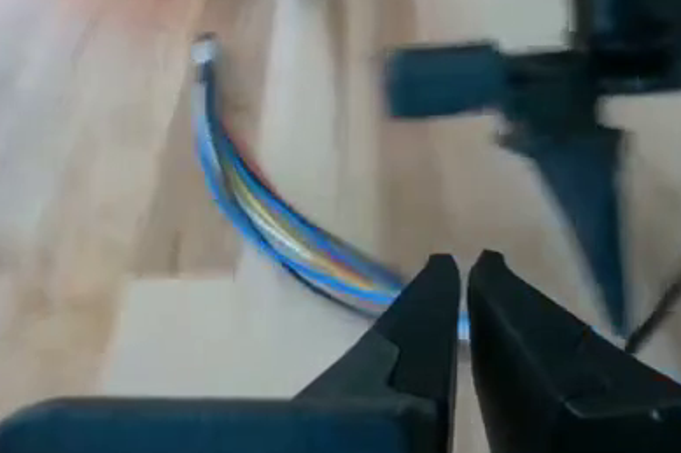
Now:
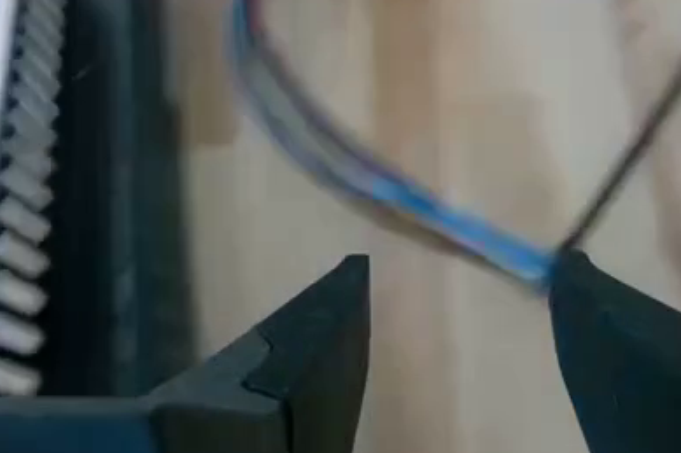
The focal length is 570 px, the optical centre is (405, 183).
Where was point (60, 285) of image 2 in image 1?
hidden
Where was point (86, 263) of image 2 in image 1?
hidden
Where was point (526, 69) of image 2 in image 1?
[533, 213]
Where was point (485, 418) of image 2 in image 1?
out of view
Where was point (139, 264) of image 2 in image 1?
hidden
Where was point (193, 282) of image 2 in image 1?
hidden
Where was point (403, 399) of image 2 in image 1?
out of view
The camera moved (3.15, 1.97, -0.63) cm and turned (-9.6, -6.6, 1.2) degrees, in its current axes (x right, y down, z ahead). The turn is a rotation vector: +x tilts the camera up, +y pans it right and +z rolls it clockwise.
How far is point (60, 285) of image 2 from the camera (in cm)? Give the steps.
In image 1: hidden, so can't triangulate
Estimated depth ≈ 20.6 cm
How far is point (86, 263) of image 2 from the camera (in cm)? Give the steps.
In image 1: hidden, so can't triangulate
Estimated depth ≈ 21.0 cm
